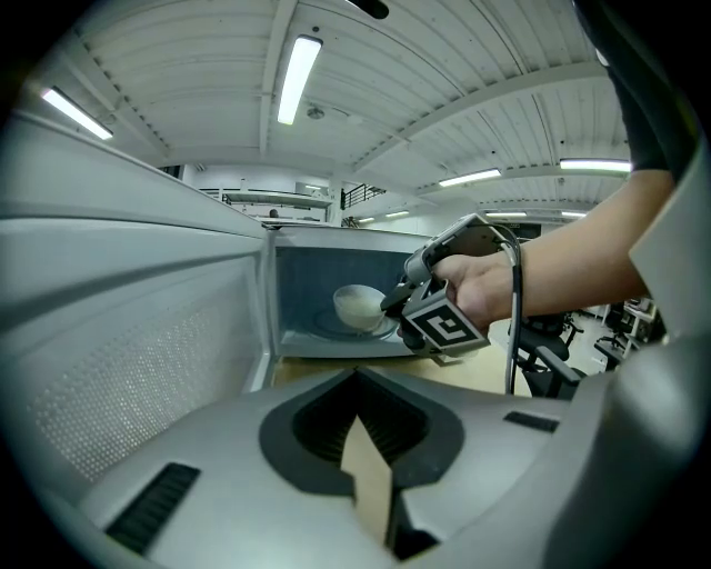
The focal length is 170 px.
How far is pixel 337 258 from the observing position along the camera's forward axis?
50.4cm

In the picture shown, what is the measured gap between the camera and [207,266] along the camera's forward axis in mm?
99

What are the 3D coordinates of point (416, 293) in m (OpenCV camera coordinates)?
(0.064, 0.010, 0.171)

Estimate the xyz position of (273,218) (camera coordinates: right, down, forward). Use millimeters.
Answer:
(-1337, -1100, 2505)

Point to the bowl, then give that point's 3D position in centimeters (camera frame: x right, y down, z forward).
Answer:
(359, 305), at (0.8, 3.7, 30.2)

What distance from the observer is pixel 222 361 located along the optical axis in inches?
4.83

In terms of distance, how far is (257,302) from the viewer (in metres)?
0.224

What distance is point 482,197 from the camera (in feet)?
12.761

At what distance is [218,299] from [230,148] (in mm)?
3889

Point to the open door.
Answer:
(121, 357)

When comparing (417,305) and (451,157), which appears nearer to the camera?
(417,305)

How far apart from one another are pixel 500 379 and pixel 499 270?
12.05 inches

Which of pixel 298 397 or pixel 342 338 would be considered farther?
pixel 342 338

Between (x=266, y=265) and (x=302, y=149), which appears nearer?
(x=266, y=265)

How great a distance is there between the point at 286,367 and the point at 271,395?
0.880ft

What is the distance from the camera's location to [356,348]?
319mm

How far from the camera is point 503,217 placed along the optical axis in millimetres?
4118

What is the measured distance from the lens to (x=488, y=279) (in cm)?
12.6

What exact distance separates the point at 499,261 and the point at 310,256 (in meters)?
0.460
